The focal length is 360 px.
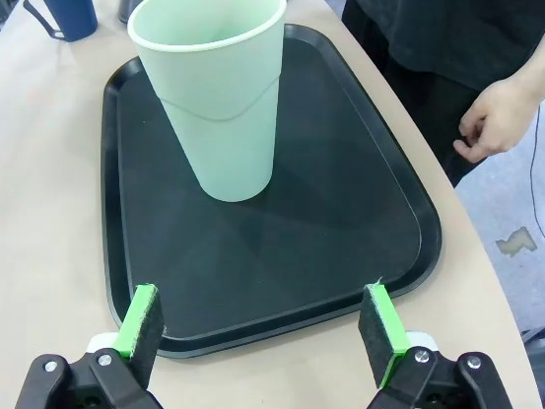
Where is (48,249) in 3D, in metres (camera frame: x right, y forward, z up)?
(-0.209, 0.287, -0.042)

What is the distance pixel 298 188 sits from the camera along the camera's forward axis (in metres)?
0.308

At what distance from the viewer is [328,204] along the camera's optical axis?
300 mm

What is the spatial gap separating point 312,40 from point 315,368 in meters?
0.363

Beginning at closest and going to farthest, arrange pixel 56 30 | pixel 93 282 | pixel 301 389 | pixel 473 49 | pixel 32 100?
1. pixel 301 389
2. pixel 93 282
3. pixel 473 49
4. pixel 32 100
5. pixel 56 30

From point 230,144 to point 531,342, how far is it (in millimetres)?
1279

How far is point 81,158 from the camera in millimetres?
337

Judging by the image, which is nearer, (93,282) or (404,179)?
(93,282)

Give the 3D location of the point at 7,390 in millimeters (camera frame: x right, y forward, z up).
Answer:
(-232, 219, -164)

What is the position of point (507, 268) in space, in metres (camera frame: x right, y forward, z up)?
(0.913, 1.163, -0.246)

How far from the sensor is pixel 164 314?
0.256m

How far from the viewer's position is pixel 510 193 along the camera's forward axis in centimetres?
131.1

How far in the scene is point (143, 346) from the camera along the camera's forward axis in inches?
4.17

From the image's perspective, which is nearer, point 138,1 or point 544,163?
point 138,1

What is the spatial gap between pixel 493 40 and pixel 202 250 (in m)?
0.393

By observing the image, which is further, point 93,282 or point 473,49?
point 473,49

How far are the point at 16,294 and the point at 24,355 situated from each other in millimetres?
60

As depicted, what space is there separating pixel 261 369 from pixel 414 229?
0.168 m

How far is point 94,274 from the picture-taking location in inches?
10.83

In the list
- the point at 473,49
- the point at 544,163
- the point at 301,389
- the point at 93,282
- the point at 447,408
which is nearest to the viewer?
the point at 447,408

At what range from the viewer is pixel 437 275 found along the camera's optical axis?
0.269 meters

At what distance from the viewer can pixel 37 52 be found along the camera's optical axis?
0.455m

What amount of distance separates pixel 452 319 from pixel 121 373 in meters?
0.254
